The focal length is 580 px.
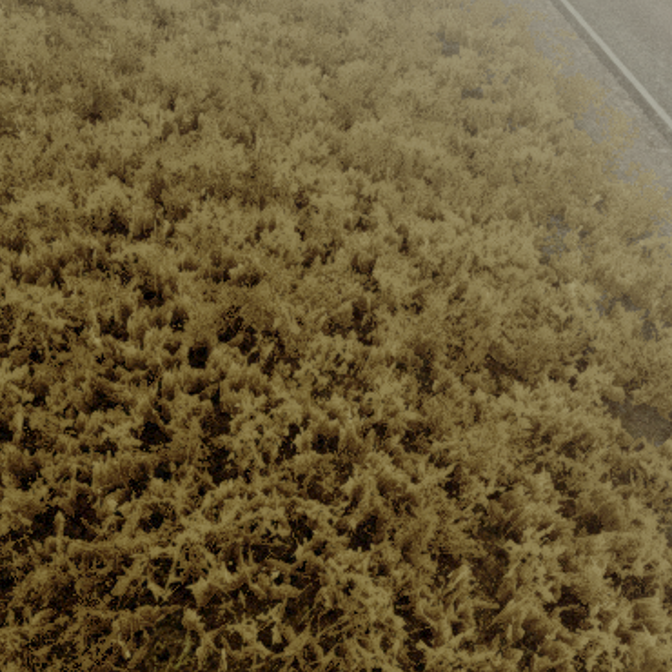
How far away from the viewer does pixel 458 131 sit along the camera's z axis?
814 centimetres

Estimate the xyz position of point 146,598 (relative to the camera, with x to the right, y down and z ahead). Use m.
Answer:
(-1.27, 1.77, 4.38)

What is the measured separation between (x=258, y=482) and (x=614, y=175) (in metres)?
6.98

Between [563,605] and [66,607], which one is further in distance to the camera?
[563,605]

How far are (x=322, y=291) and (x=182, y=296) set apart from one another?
4.38 feet

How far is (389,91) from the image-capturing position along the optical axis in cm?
807

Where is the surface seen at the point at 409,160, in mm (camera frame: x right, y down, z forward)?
(983, -2330, 7403)

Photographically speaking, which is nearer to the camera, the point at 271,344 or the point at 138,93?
the point at 271,344

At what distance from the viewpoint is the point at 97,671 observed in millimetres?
4022

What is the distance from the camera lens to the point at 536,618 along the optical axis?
14.4ft

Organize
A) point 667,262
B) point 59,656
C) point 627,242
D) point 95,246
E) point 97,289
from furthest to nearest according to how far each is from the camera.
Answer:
1. point 627,242
2. point 667,262
3. point 95,246
4. point 97,289
5. point 59,656

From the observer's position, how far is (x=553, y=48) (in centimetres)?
1092

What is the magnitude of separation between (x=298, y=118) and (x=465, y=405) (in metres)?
4.80

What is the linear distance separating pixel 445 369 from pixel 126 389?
9.22ft

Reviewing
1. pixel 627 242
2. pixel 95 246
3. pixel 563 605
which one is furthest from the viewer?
pixel 627 242

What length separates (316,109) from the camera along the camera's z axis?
311 inches

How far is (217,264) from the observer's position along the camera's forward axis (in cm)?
625

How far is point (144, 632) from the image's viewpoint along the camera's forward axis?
159 inches

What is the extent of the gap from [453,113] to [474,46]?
245cm

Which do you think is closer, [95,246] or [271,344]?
[271,344]

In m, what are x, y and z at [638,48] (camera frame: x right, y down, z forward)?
(6.45, -6.15, 11.23)

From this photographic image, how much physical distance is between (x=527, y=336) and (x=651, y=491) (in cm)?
174

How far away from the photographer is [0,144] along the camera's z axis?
20.8 feet
